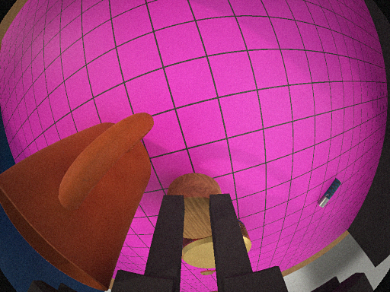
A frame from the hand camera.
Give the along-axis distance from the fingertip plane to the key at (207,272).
1.2 in
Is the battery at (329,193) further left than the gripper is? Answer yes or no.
no
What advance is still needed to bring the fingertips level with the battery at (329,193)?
1.2 in
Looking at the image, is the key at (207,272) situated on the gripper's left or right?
right
